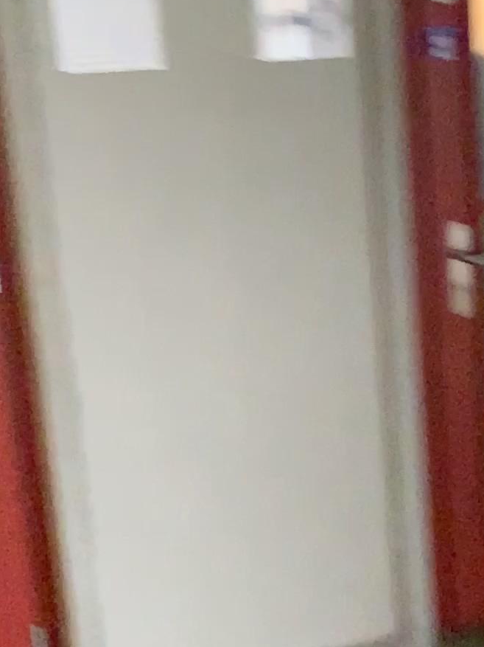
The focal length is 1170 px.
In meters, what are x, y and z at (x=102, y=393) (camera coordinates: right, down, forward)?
(-0.31, 0.15, 2.61)

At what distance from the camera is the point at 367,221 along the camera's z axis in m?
2.73

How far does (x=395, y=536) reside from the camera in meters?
2.90

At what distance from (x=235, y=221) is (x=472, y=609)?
1.24 m

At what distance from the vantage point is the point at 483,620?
3.06 metres

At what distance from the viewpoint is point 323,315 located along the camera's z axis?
9.00ft

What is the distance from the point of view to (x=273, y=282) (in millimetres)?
2694

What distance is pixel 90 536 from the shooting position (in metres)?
2.66

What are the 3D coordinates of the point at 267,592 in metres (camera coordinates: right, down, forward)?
(0.06, 0.65, 2.83)

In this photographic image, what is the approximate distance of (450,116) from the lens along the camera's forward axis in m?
2.81

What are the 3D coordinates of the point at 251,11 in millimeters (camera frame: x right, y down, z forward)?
(22, -683, 2568)

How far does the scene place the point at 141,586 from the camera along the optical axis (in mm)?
2725

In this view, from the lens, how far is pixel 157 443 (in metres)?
2.67
